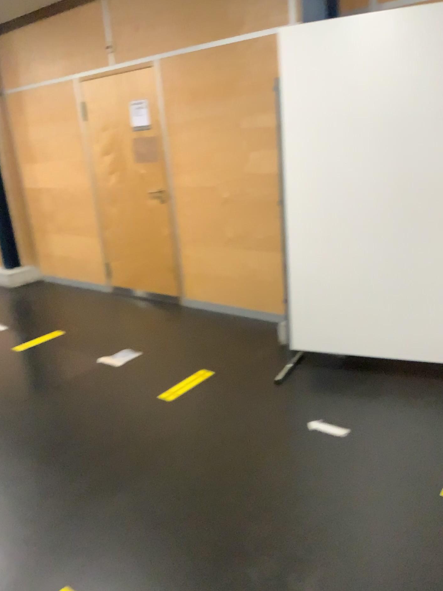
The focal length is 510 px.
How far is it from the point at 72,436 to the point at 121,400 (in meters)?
0.39

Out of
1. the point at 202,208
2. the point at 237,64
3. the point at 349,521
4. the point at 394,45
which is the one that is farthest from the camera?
the point at 202,208

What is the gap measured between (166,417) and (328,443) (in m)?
0.87

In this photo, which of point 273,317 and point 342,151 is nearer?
point 342,151

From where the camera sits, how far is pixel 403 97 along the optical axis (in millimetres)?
2504

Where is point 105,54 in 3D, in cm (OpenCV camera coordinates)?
(-100, -207, 435)

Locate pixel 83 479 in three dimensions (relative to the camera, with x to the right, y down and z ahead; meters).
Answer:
(-0.63, 0.84, 2.31)

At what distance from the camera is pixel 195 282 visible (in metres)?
4.41

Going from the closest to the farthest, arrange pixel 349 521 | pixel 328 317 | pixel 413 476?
pixel 349 521 → pixel 413 476 → pixel 328 317

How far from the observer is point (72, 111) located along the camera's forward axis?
15.2 ft

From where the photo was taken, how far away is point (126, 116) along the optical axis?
13.9ft

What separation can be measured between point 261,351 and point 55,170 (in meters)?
2.91

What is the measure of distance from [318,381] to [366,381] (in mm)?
273

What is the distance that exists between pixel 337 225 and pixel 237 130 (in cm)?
136

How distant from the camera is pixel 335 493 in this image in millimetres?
2084

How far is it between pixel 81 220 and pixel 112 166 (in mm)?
685

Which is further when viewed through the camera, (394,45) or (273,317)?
(273,317)

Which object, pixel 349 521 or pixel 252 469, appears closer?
pixel 349 521

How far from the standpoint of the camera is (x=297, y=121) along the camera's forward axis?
8.80ft

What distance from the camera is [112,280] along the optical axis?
4888 millimetres

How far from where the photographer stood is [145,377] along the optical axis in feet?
10.6

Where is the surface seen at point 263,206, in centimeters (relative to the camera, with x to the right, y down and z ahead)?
(32, -68, 385)

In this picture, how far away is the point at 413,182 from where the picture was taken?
2.62 meters
